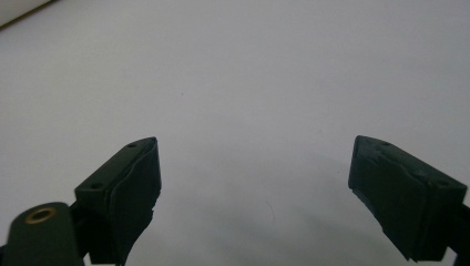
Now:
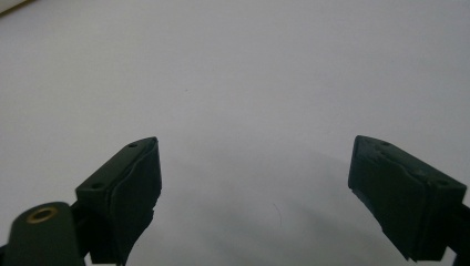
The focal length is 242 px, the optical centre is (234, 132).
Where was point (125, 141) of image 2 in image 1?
[124, 141]
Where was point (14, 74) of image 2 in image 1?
[15, 83]
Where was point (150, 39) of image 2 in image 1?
[147, 43]
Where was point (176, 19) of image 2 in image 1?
[173, 23]
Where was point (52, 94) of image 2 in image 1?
[52, 101]
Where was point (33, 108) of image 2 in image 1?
[34, 115]
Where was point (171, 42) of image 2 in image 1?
[168, 46]
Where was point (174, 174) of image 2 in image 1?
[173, 174]
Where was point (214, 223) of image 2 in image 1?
[214, 221]
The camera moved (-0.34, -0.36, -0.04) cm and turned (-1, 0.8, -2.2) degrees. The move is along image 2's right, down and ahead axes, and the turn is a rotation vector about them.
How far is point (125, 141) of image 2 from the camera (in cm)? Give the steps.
Match in image 1: (124, 141)
Lens distortion: small
With the camera's turn undone = (124, 141) rotated by (1, -0.8, 2.2) degrees = (120, 132)
Disparity in y = 132 - 141 = -9 px, too small to triangulate
Depth ≈ 15.3 cm
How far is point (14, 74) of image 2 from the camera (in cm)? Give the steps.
Match in image 1: (15, 83)
Lens distortion: small
With the camera's turn undone = (15, 83) rotated by (1, -0.8, 2.2) degrees = (10, 69)
Disparity in y = 69 - 74 = -5 px, too small to triangulate
Depth ≈ 20.7 cm
